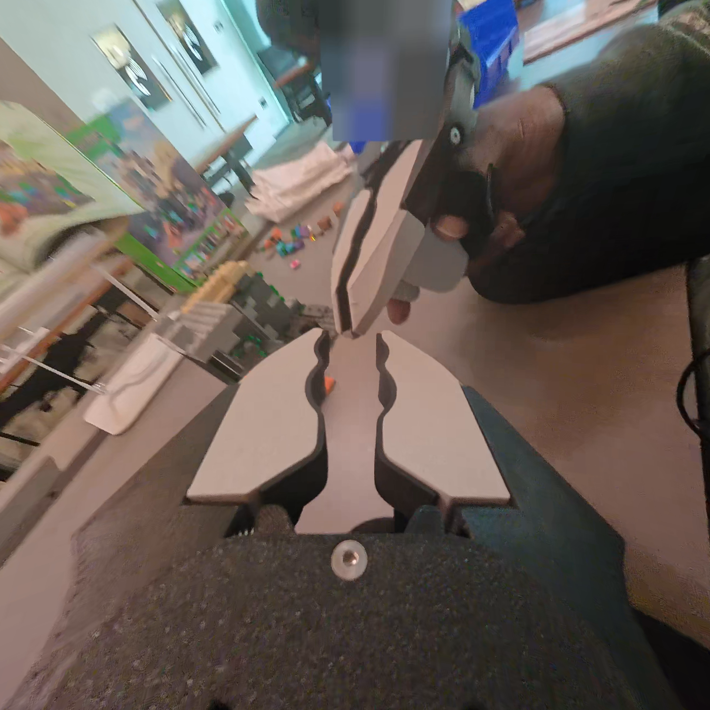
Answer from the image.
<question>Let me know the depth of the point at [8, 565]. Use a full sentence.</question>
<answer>The z-distance from the camera to the point at [8, 565] is 33.9 centimeters.</answer>
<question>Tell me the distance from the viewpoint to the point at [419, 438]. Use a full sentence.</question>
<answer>In this image, the depth of the point at [419, 438] is roughly 7.6 centimeters.</answer>
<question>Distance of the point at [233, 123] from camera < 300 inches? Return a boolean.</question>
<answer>True</answer>
